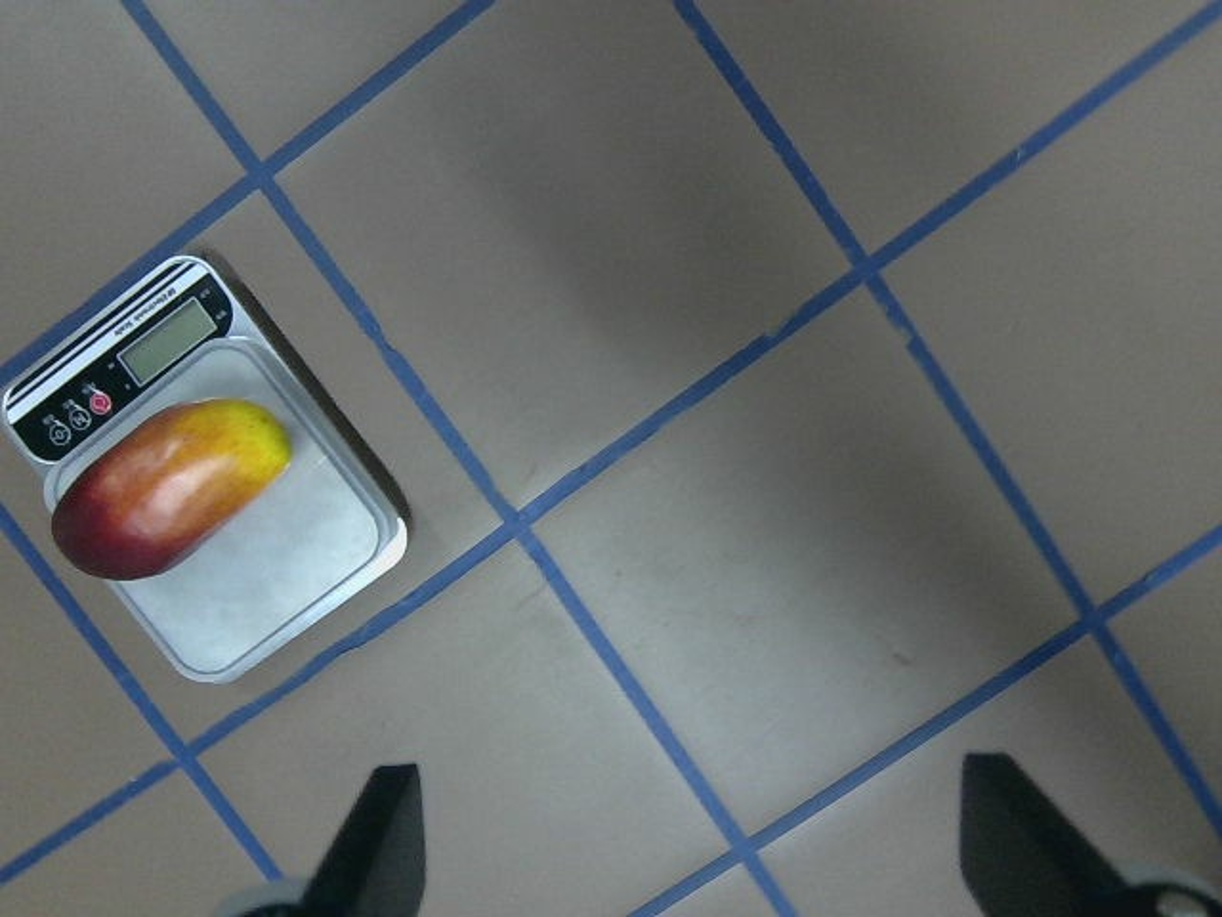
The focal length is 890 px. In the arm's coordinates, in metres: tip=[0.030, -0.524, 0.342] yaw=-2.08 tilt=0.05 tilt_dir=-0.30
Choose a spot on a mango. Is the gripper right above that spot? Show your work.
Mango: pixel (180, 476)
Where the gripper would land: (650, 525)
Gap right in the picture ≈ -0.223 m
Gap up in the picture ≈ 0.040 m
Picture right, in the arm's axes = (cos(yaw), sin(yaw)) = (cos(-2.08), sin(-2.08)) = (-0.487, -0.873)
Picture up, in the arm's axes = (-sin(yaw), cos(yaw)) = (0.873, -0.487)
Move = gap right × picture right + gap up × picture up = -0.223 × (-0.487, -0.873) + 0.040 × (0.873, -0.487) = (0.144, 0.175) m
New position = tip + move = (0.030, -0.524) + (0.144, 0.175) = (0.174, -0.349) m
Length of the move = √(0.144² + 0.175²) = 0.227 m
Lined up (within 0.02 m)? 0.227 ≥ 0.02, so no
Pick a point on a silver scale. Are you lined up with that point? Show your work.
Silver scale: pixel (180, 339)
Where the gripper would land: (650, 525)
Gap right in the picture ≈ -0.251 m
Gap up in the picture ≈ 0.111 m
Picture right, in the arm's axes = (cos(yaw), sin(yaw)) = (cos(-2.08), sin(-2.08)) = (-0.487, -0.873)
Picture up, in the arm's axes = (-sin(yaw), cos(yaw)) = (0.873, -0.487)
Move = gap right × picture right + gap up × picture up = -0.251 × (-0.487, -0.873) + 0.111 × (0.873, -0.487) = (0.219, 0.165) m
New position = tip + move = (0.030, -0.524) + (0.219, 0.165) = (0.249, -0.359) m
Length of the move = √(0.219² + 0.165²) = 0.274 m
Lined up (within 0.02 m)? 0.274 ≥ 0.02, so no
